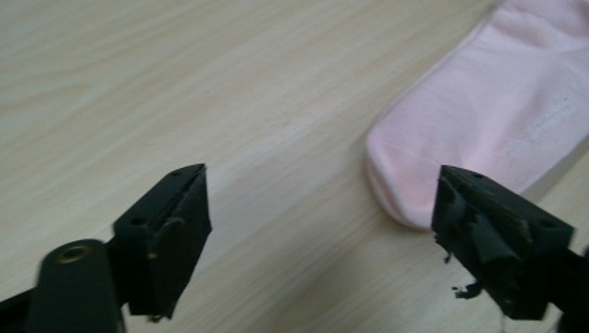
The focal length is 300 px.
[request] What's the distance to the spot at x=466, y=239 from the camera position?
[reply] ~0.080 m
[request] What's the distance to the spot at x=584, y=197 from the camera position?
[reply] ~0.148 m
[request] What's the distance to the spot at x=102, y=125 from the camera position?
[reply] ~0.168 m
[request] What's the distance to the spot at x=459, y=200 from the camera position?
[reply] ~0.083 m
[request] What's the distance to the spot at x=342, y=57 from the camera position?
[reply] ~0.186 m
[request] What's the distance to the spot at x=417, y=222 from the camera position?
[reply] ~0.140 m
